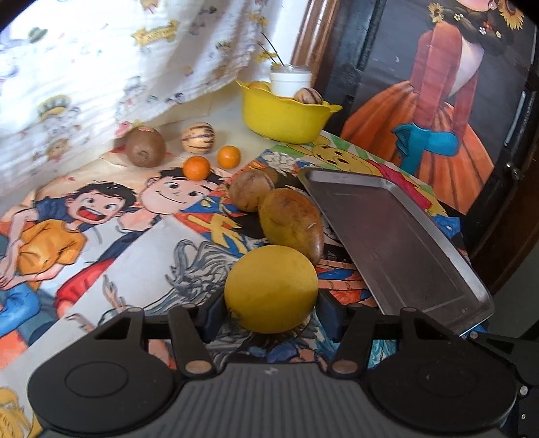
Counting objects from the left edge of the photo, would the brown fruit seen at (145, 143) be counted before the white jar?
Yes.

Which way does the white jar slide in the picture if it's pulled toward the brown fruit seen at (145, 143), left or right?
Left.

The metal tray seen at (407, 262) lands on which side, left or right, if the image is flipped top-to-bottom?
Right.

Moving the white jar and the round yellow fruit seen at (272, 285) only sideways so that one eclipses the other as seen from the camera, which gets eclipsed, the white jar or the round yellow fruit seen at (272, 285)?
The white jar.

